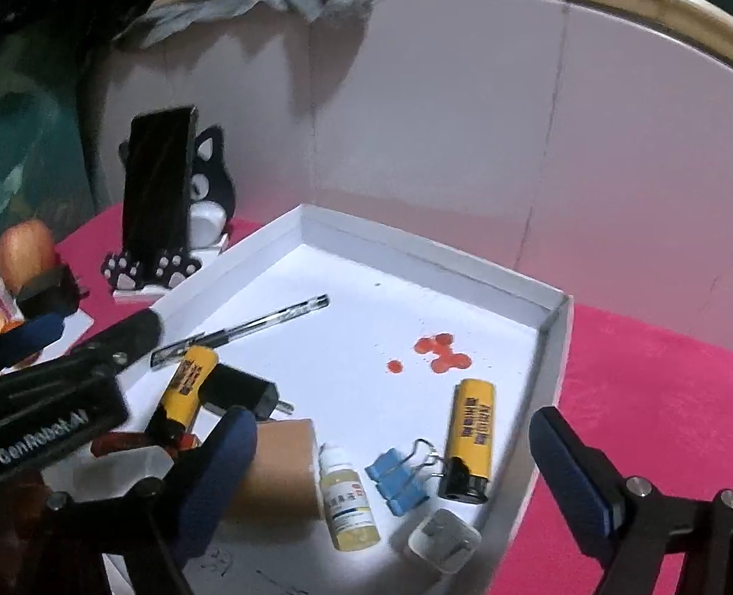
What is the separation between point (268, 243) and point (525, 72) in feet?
0.794

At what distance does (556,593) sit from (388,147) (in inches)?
12.52

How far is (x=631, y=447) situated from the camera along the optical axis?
169 mm

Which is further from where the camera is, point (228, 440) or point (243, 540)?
point (243, 540)

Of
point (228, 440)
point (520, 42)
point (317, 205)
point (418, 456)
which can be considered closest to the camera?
point (228, 440)

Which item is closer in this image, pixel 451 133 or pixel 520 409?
pixel 520 409

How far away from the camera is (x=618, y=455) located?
166mm

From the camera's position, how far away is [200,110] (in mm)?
328

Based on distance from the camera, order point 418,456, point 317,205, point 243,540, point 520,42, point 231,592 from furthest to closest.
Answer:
point 317,205
point 520,42
point 418,456
point 243,540
point 231,592

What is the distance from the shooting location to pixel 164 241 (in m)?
0.277

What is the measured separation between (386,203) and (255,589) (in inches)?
11.53

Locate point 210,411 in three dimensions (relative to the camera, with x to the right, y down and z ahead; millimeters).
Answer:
(-91, 66, 194)

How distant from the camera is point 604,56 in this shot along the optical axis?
17.3cm

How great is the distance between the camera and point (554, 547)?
13.1 centimetres

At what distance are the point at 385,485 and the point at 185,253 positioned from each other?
0.765ft

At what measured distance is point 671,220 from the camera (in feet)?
0.691

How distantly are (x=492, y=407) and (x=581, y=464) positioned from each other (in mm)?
125

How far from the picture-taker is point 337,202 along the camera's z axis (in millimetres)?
331

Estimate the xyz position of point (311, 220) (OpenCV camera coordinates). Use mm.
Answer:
(-49, -68, 319)

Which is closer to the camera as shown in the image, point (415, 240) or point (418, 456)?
point (418, 456)

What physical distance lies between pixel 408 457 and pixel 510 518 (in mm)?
63

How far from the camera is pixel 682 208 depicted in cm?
20.1

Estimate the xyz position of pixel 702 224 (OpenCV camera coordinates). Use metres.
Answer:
(0.265, -0.060, 0.197)
